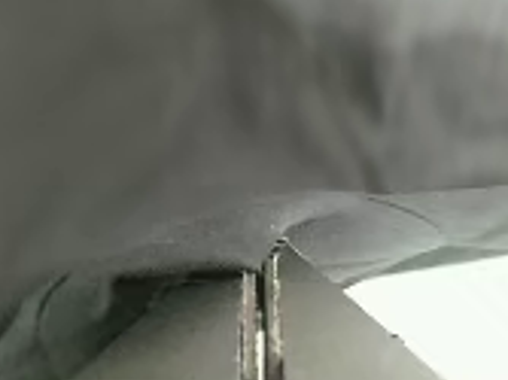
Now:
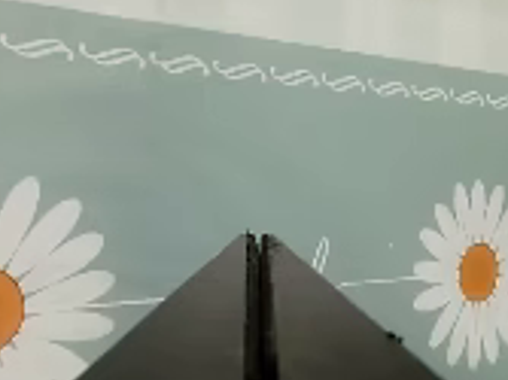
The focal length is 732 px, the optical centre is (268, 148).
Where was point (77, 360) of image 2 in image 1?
out of view
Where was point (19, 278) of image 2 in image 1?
out of view
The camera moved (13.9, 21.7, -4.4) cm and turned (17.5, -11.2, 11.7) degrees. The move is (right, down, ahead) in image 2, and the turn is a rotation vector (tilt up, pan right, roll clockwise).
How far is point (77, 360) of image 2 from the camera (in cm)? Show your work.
In image 1: out of view, so can't triangulate
Depth by eye: about 33.6 cm
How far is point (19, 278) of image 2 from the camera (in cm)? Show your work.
In image 1: out of view, so can't triangulate
Depth by eye: about 32.2 cm
